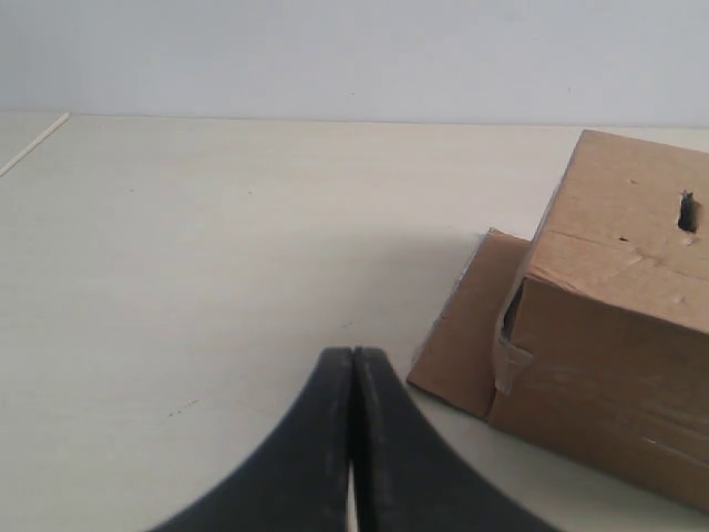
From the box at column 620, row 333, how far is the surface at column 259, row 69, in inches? 19.8 inches
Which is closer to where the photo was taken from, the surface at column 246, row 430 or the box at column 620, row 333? The box at column 620, row 333
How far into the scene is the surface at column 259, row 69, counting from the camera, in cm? 62.0 centimetres
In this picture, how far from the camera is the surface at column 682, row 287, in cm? 23.8 centimetres
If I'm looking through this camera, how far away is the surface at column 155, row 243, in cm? 46.1 centimetres
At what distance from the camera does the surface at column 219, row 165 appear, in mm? 577 millimetres
